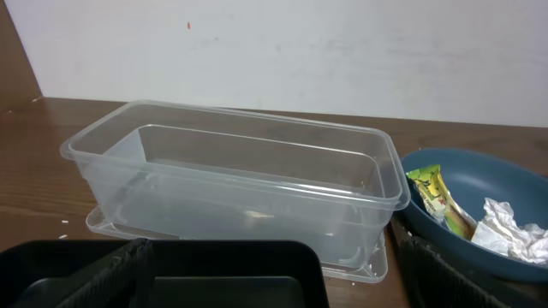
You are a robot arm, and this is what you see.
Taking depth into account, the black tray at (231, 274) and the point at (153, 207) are 10.4 cm apart.
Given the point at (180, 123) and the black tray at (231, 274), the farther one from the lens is the point at (180, 123).
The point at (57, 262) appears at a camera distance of 25.0 cm.
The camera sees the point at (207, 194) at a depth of 25.6 cm.
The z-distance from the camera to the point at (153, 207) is 28.2 cm.
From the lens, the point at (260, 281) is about 26.3 cm away.
